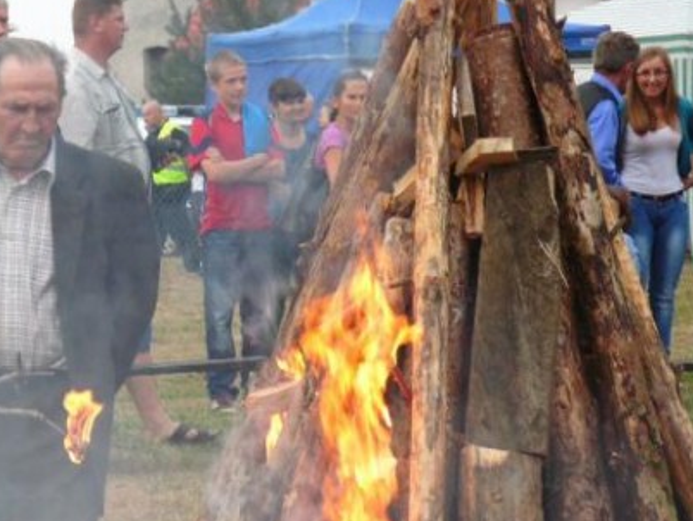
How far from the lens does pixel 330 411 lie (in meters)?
3.67

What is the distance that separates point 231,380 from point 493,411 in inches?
243

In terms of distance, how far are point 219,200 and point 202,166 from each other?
28cm

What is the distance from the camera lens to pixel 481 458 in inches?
137

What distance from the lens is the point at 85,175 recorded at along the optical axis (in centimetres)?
459

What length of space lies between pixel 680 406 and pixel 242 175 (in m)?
5.52

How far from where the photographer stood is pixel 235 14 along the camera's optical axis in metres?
7.90

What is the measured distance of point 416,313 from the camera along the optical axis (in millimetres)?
3436

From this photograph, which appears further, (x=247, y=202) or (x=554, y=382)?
(x=247, y=202)

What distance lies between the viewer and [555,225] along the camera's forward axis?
362cm

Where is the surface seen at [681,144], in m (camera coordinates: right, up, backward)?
(1.87, 0.65, -9.87)

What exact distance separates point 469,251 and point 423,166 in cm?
25

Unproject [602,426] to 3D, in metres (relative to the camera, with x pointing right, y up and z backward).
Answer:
(0.54, -0.35, -3.71)

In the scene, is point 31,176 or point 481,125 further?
point 31,176

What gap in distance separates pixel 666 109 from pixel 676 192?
479mm

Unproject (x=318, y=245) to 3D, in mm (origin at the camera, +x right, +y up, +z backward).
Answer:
(-66, 34, -4012)

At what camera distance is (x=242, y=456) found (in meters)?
3.83

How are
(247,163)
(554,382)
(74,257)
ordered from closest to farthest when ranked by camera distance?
(554,382) < (74,257) < (247,163)

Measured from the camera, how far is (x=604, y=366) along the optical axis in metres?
3.69

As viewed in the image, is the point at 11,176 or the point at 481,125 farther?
the point at 11,176

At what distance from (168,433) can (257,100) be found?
181 inches

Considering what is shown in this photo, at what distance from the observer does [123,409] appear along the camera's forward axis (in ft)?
31.8

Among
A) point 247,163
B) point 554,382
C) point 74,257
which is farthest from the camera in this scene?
point 247,163
